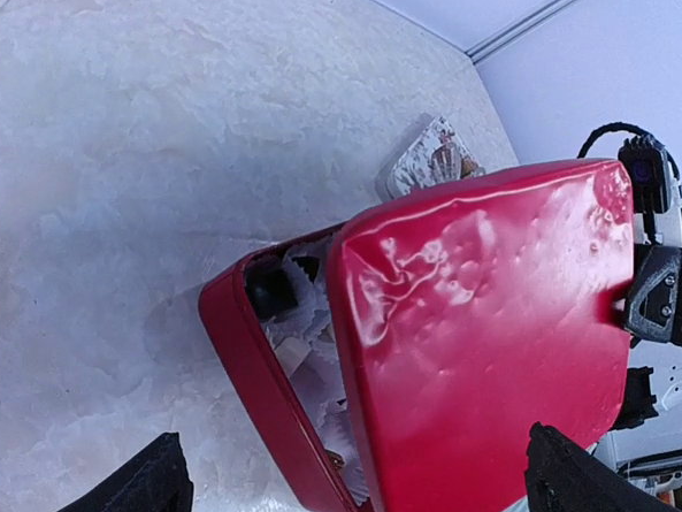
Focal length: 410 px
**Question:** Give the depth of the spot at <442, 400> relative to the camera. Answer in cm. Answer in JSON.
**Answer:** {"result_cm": 14.6}

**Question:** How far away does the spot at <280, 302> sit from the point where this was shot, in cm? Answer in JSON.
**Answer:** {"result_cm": 26.5}

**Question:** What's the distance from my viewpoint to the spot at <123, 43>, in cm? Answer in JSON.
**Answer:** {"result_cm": 26.4}

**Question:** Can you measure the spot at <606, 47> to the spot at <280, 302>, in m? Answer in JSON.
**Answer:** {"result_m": 0.850}

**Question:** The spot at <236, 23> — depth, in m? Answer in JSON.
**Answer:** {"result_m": 0.355}

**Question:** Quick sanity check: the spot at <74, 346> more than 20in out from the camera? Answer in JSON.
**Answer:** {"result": false}

